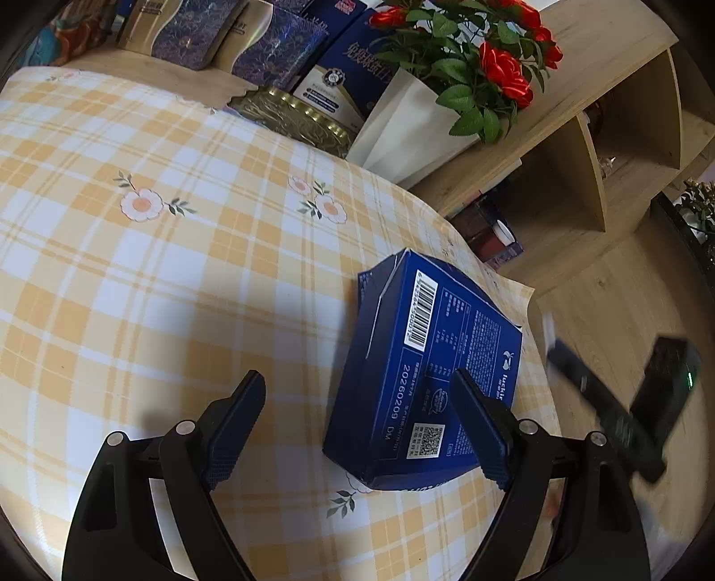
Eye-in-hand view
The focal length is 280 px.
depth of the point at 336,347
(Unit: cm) About 18.2 centimeters.
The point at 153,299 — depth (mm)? It's about 114 millimeters away.
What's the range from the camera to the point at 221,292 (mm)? 145 millimeters from the camera.
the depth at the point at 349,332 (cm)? I'd say 19.7 centimeters.
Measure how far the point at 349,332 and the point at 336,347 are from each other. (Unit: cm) They're about 1.9 centimeters apart.
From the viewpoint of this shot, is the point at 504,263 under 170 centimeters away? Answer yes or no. Yes.
